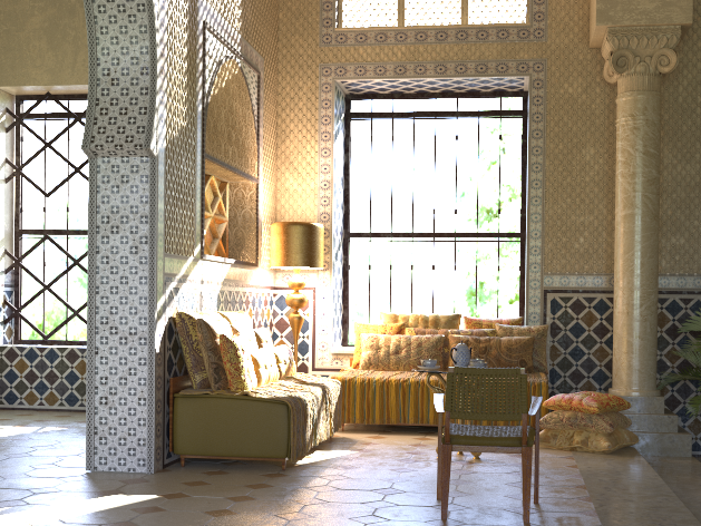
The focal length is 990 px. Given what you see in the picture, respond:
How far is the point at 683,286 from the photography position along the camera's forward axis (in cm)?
1366

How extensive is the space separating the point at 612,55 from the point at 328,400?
5859mm

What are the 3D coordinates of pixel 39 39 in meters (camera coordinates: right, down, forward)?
(-4.74, -3.40, 15.38)

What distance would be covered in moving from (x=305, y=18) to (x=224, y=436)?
23.7ft

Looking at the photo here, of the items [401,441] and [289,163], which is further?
[289,163]

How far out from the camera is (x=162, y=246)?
9924 millimetres

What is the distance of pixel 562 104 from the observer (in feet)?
46.1

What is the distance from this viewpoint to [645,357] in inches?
505

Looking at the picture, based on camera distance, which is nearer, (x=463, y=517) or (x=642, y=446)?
(x=463, y=517)

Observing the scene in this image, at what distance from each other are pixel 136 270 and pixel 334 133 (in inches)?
221

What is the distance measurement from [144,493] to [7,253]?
8.23 metres

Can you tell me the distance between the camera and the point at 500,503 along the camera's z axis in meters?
8.33

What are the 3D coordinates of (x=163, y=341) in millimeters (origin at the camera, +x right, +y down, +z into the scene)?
(-1883, 794, 9940)

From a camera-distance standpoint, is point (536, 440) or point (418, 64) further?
point (418, 64)

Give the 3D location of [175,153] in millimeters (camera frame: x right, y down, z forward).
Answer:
(-1807, -1128, 10321)

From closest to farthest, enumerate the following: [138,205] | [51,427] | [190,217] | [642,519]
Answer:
[642,519] < [138,205] < [190,217] < [51,427]

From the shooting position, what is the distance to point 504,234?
49.4ft

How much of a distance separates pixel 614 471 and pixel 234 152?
5996 mm

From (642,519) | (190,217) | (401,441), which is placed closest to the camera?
(642,519)

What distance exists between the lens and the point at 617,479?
31.4 feet

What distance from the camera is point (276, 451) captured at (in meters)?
9.79

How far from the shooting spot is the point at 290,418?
32.1ft

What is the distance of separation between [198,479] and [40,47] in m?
8.72
